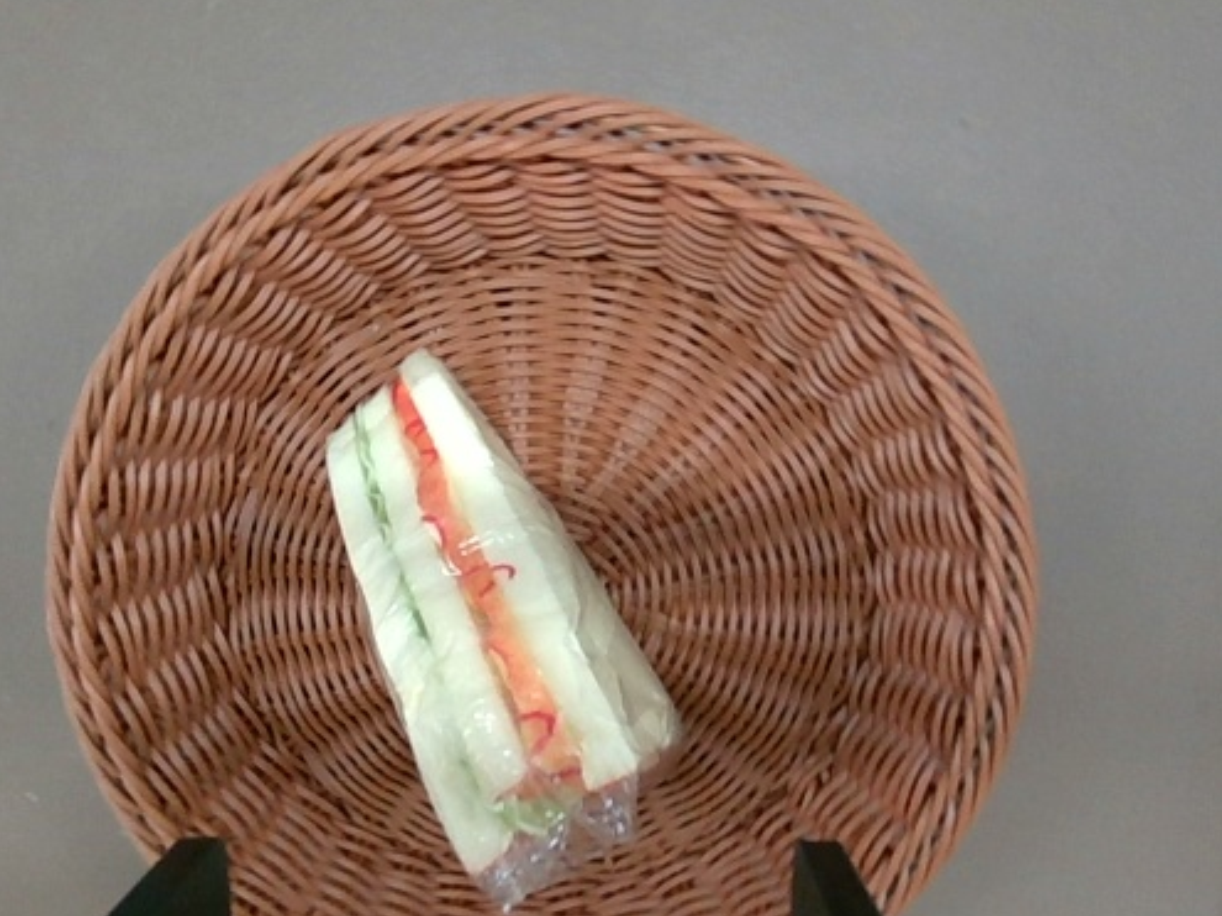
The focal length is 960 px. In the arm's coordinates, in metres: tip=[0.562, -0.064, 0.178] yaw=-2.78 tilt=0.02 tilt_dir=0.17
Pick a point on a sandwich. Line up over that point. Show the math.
Sandwich: pixel (497, 623)
Where the gripper would land: (539, 744)
Error right in the picture ≈ -0.012 m
Error up in the picture ≈ 0.022 m
Picture right, in the arm's axes = (cos(yaw), sin(yaw)) = (cos(-2.78), sin(-2.78)) = (-0.935, -0.354)
Picture up, in the arm's axes = (-sin(yaw), cos(yaw)) = (0.354, -0.935)
Move = error right × picture right + error up × picture up = -0.012 × (-0.935, -0.354) + 0.022 × (0.354, -0.935) = (0.019, -0.016) m
Target = tip + move = (0.562, -0.064) + (0.019, -0.016) = (0.581, -0.080) m
Length of the move = √(0.019² + (-0.016)²) = 0.025 m
Lined up before the move (within 0.02 m)? 0.025 ≥ 0.02, so no
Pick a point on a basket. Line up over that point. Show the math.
Basket: pixel (830, 388)
Where the gripper would land: (539, 744)
Error right in the picture ≈ 0.086 m
Error up in the picture ≈ 0.079 m
Picture right, in the arm's axes = (cos(yaw), sin(yaw)) = (cos(-2.78), sin(-2.78)) = (-0.935, -0.354)
Picture up, in the arm's axes = (-sin(yaw), cos(yaw)) = (0.354, -0.935)
Move = error right × picture right + error up × picture up = 0.086 × (-0.935, -0.354) + 0.079 × (0.354, -0.935) = (-0.052, -0.104) m
Target = tip + move = (0.562, -0.064) + (-0.052, -0.104) = (0.510, -0.168) m
Length of the move = √((-0.052)² + (-0.104)²) = 0.116 m
Lined up before the move (within 0.02 m)? 0.116 ≥ 0.02, so no
